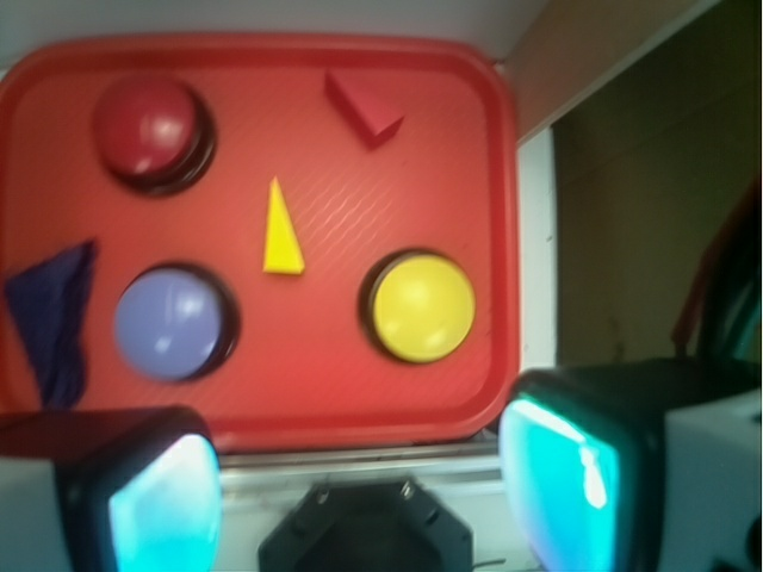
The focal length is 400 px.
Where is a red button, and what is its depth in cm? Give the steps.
Position in the image: (144, 122)
Edge pixels: (94, 125), (196, 125)
Size in pixels = 196 − 94 = 102 px
Physical size ≈ 6.9 cm
Distance = focal length × physical size ÷ size in pixels = 400 × 6.9 ÷ 102 = 27.1 cm
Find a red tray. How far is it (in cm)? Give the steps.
Position in the image: (303, 381)
Edge pixels: (255, 34), (262, 448)
Size in pixels = √((262 − 255)² + (448 − 34)²) = 414 px
Physical size ≈ 30.7 cm
Distance = focal length × physical size ÷ size in pixels = 400 × 30.7 ÷ 414 = 29.7 cm
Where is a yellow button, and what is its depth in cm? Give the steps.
Position in the image: (422, 304)
Edge pixels: (423, 254), (423, 362)
Size in pixels = 362 − 254 = 108 px
Physical size ≈ 7.6 cm
Distance = focal length × physical size ÷ size in pixels = 400 × 7.6 ÷ 108 = 28.1 cm
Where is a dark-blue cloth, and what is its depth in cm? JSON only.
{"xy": [45, 297], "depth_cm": 26.8}
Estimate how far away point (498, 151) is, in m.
0.307
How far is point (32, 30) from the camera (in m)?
0.253
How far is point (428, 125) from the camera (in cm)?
30.9
